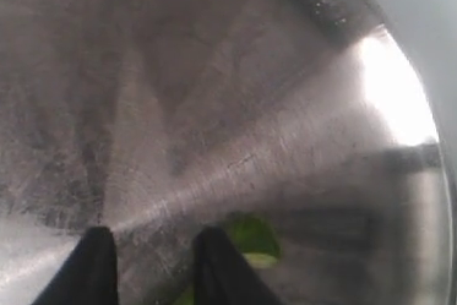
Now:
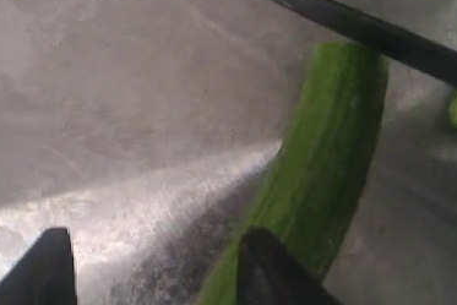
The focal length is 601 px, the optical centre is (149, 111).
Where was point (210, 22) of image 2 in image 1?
[6, 153]
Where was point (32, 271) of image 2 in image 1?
on the gripper
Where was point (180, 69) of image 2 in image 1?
out of view
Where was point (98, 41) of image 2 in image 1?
out of view
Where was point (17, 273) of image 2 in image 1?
on the gripper
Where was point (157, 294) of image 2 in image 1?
out of view
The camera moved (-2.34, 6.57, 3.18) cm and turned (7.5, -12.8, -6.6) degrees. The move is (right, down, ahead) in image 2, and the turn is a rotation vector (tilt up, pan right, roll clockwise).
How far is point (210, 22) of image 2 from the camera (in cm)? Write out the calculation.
In image 1: (6, 153)
Lens distortion: small
Corrected for the turn = (6, 153) rotated by (-7.5, 12.8, 6.6) degrees = (133, 222)
Disparity in y = 222 - 22 = 200 px
Pixels from centre = 222 - 111 = 111 px
Depth = (focal length * move down - pixels from centre * move ahead) / disparity = (601 * 6.57 - 111 * 3.18) / 200 = (3948.57 - 352.98) / 200 = 3595.59 / 200 = 18.0 cm
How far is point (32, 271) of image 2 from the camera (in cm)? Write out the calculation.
In image 1: it moves with the camera, so can't triangulate
Estimated depth: about 9.6 cm
